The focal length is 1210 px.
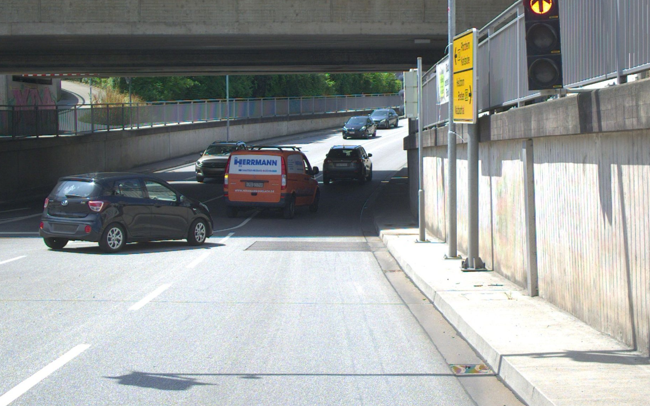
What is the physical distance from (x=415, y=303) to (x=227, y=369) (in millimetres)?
5419

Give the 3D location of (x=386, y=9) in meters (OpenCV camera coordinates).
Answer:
(1.62, -5.10, 32.14)

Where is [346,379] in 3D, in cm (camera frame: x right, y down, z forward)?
(16, 134, 925)

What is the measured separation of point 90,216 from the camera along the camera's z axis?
22.1 m

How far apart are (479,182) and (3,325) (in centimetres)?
934

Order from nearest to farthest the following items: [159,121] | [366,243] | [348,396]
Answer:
[348,396] → [366,243] → [159,121]

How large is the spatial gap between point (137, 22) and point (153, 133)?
3028 centimetres

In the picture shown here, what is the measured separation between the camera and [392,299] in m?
15.2

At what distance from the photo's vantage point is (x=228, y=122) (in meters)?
73.3

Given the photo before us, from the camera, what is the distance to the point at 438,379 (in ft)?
30.3

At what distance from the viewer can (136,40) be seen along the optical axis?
3420cm

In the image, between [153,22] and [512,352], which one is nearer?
[512,352]

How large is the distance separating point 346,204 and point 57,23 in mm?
12595

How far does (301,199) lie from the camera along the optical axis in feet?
110

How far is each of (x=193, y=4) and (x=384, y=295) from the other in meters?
17.4

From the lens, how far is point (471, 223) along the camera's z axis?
68.2ft

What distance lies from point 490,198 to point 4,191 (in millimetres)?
28388

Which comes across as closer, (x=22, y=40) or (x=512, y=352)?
(x=512, y=352)

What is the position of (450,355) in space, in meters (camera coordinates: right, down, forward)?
(1.09, 1.32, 10.57)

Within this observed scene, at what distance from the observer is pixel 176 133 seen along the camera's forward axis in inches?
2548

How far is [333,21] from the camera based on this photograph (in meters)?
31.9

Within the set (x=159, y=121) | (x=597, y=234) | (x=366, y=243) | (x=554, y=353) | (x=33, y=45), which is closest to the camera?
(x=554, y=353)

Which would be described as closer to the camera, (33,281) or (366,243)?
(33,281)
